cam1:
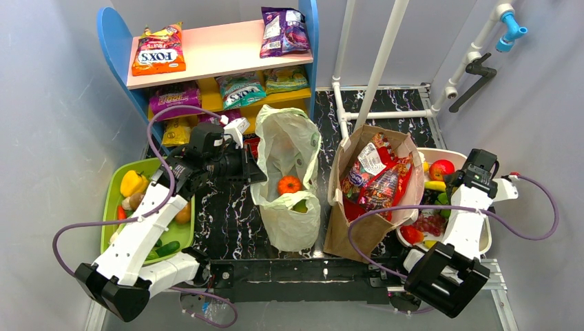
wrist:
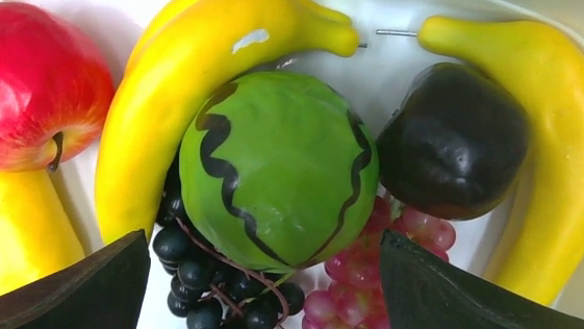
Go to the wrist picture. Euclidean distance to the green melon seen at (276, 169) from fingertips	2.8 cm
